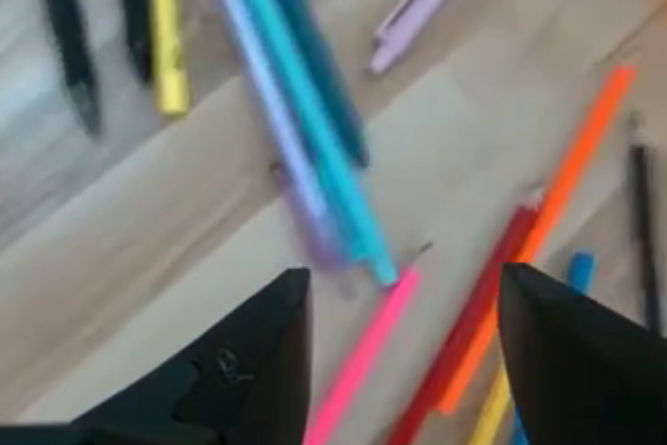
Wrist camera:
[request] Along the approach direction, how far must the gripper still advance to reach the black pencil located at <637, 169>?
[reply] about 0.163 meters
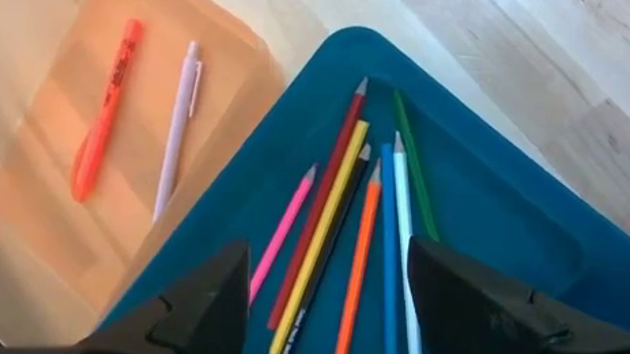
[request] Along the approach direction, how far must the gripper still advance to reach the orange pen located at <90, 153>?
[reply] about 0.218 meters
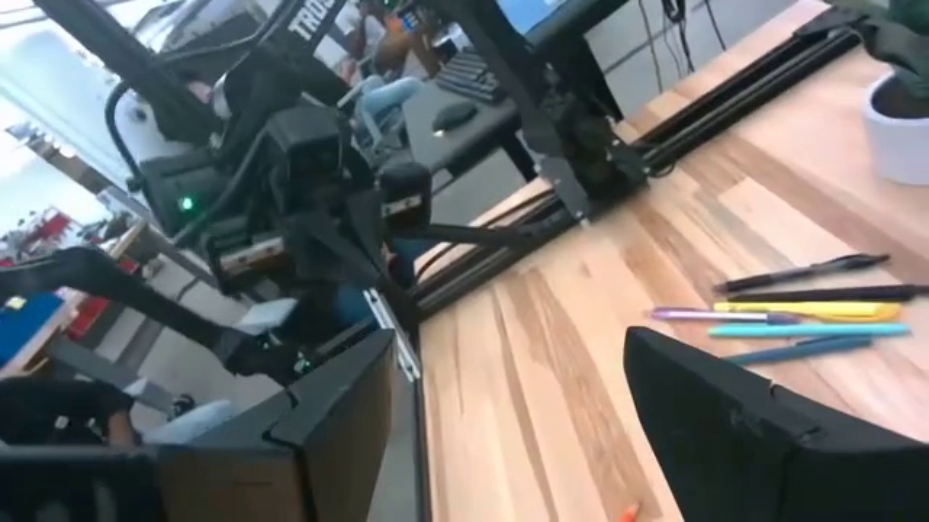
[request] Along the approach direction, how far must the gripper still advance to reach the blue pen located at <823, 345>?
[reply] about 0.246 meters
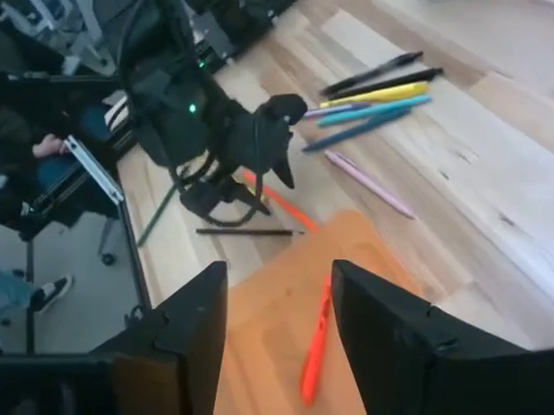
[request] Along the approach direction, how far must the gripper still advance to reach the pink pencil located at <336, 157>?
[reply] about 0.378 meters
